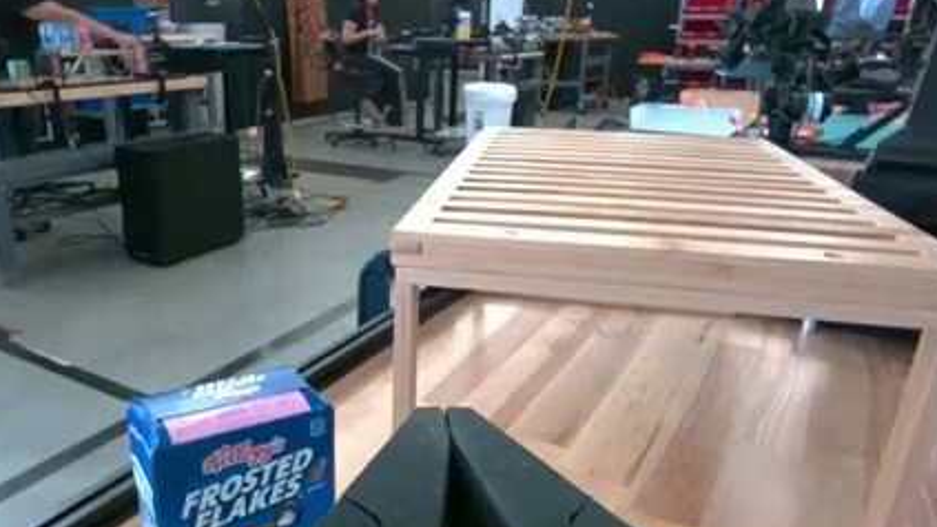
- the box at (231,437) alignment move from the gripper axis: 67 mm to the left and 75 mm down.
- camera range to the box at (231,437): 262 mm.
